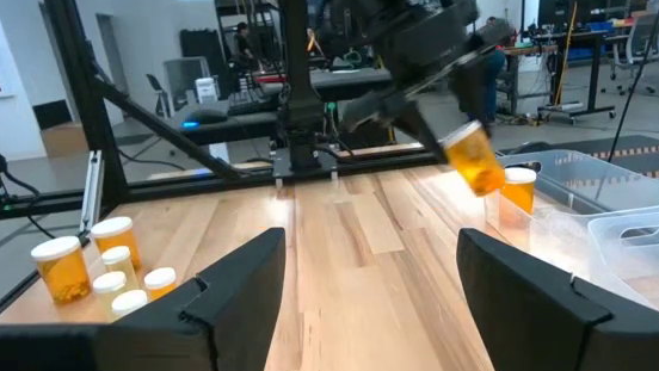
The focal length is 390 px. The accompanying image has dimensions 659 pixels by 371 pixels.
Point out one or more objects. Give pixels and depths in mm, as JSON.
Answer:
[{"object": "orange pill bottle", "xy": [476, 159], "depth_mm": 371}]

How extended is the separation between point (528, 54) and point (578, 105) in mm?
786

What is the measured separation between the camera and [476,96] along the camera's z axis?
37.4 centimetres

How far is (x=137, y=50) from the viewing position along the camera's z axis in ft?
15.378

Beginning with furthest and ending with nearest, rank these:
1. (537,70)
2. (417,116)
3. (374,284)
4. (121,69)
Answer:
(121,69), (537,70), (374,284), (417,116)

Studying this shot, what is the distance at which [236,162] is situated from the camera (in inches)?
37.16

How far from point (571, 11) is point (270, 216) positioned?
4395mm

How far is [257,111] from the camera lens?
1.200 metres

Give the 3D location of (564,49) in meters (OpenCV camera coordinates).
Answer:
(2.445, -1.416, 3.861)

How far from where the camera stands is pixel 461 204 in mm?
590

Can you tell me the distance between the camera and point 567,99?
4.296 meters

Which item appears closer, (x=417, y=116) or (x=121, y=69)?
(x=417, y=116)

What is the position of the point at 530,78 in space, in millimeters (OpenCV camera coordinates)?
(2286, -1219, 4241)

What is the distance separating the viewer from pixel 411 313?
373 mm

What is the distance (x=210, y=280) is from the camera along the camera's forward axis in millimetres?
72

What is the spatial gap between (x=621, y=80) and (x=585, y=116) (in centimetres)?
88.0

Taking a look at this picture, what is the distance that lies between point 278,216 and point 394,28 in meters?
0.359

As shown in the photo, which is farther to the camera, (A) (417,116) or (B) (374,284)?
(B) (374,284)
